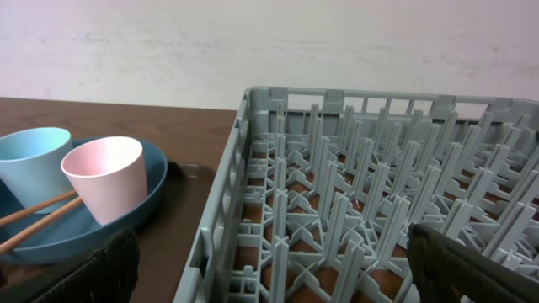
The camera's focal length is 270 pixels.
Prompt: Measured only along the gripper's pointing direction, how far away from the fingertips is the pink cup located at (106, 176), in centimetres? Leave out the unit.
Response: 15

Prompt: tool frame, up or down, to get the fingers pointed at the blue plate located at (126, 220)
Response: down

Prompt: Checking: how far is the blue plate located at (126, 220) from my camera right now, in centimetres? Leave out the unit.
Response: 28

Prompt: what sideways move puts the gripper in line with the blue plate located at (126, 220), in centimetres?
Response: left by 14

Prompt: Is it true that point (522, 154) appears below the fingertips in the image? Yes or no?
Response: No.

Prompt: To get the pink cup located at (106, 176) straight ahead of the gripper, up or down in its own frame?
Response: down

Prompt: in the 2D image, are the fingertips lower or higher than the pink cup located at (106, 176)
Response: Lower.

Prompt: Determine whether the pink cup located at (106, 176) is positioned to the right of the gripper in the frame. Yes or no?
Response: No.

